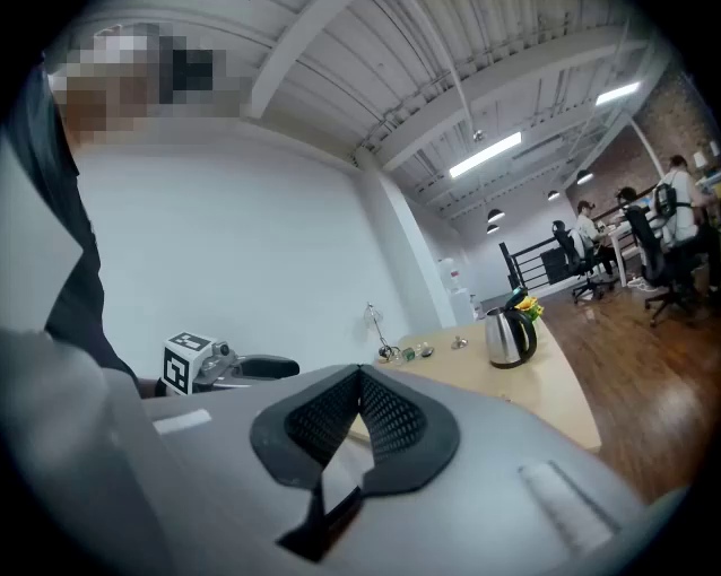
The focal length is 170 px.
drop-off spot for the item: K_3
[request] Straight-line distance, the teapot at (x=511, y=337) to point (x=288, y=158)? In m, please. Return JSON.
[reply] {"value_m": 1.84}
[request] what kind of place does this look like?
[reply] an open office or workshop
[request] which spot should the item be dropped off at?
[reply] spot K_3
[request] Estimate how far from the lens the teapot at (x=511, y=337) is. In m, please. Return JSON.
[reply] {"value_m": 0.46}
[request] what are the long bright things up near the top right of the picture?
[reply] they're ceiling lights.
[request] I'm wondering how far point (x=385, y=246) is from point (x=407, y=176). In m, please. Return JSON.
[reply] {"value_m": 1.94}
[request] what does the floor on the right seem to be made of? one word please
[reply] wood
